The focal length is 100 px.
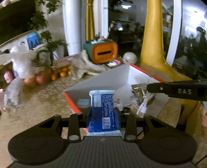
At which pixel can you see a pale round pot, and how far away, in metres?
(130, 57), 0.542 metres

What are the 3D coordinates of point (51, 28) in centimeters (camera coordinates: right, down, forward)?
(-89.1, -100.8, 131.3)

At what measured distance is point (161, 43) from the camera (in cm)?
53.2

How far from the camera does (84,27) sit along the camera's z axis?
135.2 centimetres

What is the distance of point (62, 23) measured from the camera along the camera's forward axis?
1.396m

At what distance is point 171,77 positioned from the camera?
21.65 inches

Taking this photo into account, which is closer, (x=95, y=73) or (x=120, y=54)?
(x=95, y=73)

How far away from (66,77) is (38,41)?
1.485m

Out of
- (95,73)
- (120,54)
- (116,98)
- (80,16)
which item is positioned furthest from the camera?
(120,54)

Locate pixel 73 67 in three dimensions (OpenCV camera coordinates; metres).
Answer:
(-0.163, -0.103, 0.524)

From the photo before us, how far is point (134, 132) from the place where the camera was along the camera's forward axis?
6.4 centimetres

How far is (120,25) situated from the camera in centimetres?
232.1

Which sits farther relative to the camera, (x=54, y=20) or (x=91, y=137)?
(x=54, y=20)

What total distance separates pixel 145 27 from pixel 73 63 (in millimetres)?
532

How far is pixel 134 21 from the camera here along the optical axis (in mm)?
2367

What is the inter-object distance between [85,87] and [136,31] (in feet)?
10.516

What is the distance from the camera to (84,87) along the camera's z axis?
11.53 inches

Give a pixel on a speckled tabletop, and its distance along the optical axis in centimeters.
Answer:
(42, 93), 40.8 centimeters

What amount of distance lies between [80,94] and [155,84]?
22.0cm

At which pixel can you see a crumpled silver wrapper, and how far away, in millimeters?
(139, 88), 296 millimeters
